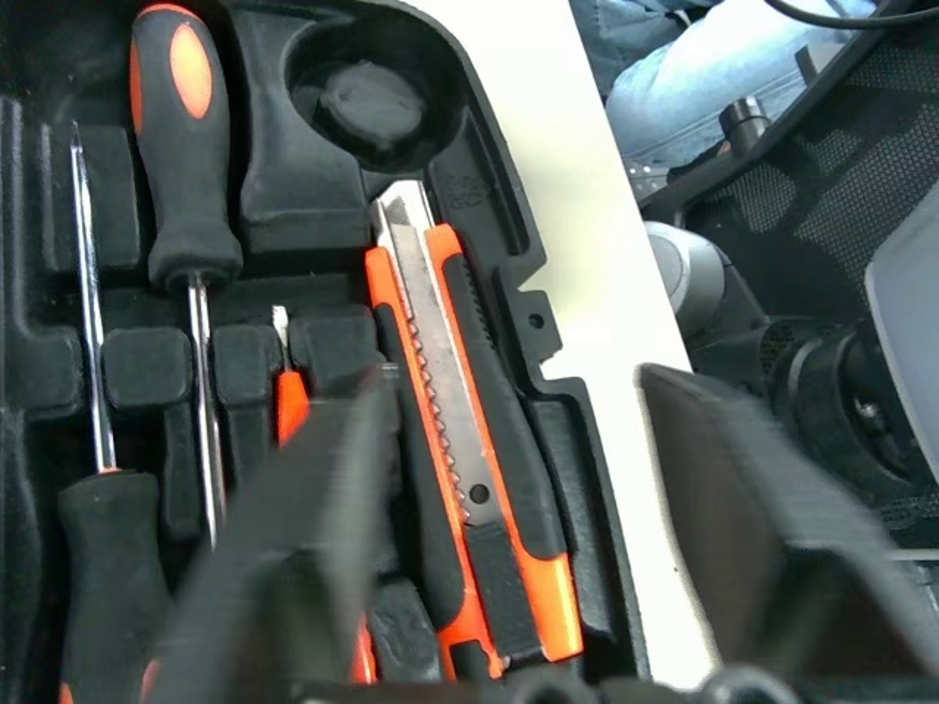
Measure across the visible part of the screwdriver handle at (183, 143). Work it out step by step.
Physical size ≈ 2.2 cm
Edge pixels: (140, 148), (227, 139)
Apparent size = √((227 - 140)² + (148 - 139)²) = 87 px
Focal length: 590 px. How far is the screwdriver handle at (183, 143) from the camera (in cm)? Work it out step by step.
Distance from the camera = focal length · physical size / apparent size = 590 · 2.2 / 87 = 14.9 cm
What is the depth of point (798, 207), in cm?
48.3
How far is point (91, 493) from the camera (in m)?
0.121
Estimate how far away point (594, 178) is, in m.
0.234
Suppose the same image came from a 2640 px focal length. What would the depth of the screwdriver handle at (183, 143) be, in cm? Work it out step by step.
Distance from the camera = focal length · physical size / apparent size = 2640 · 2.2 / 87 = 66.8 cm
